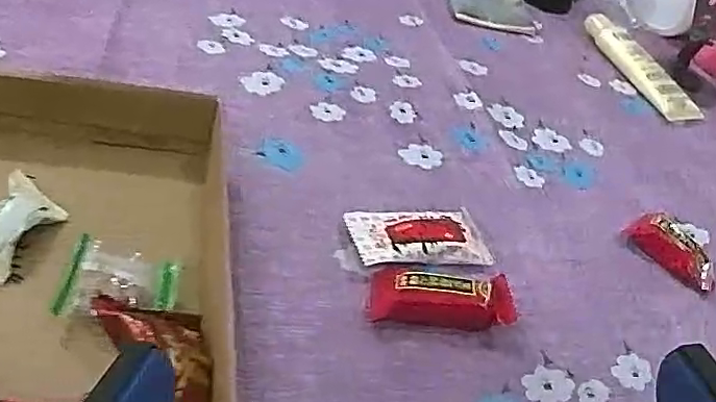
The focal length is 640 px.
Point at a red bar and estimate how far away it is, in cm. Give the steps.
Pixel: (442, 297)
Opposite edges: (367, 295), (515, 305)
Apparent size = √((515 - 367)² + (305 - 295)²) = 148 px
Physical size ≈ 7.1 cm
Depth = focal length × physical size / apparent size = 640 × 7.1 / 148 = 30.7 cm
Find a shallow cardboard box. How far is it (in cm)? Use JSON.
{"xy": [213, 222], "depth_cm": 27.5}
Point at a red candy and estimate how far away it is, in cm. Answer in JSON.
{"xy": [671, 248], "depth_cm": 36.7}
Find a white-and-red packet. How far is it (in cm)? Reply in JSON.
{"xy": [418, 234], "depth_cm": 32.2}
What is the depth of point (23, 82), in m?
0.287
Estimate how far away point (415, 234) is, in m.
0.322
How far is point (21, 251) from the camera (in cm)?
24.9
